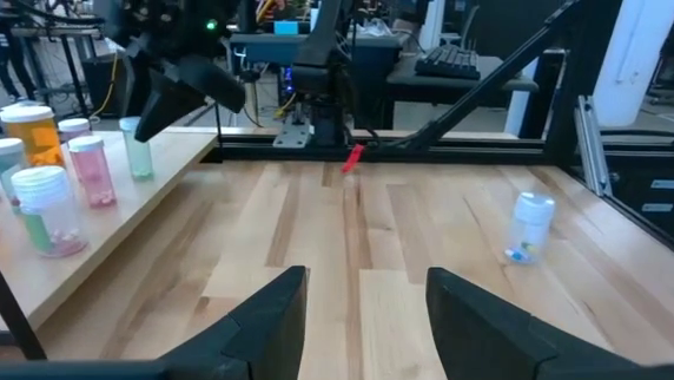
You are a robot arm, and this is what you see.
If I wanted my jaws lined up with the pink bottle, how far would I slide sideways?
(1) 23 centimetres right (2) 23 centimetres left

2

What is the forward (approach-axis) distance from the jaw tips to the pink bottle?
(1) 24 centimetres (2) 125 centimetres (3) 41 centimetres (4) 72 centimetres

1

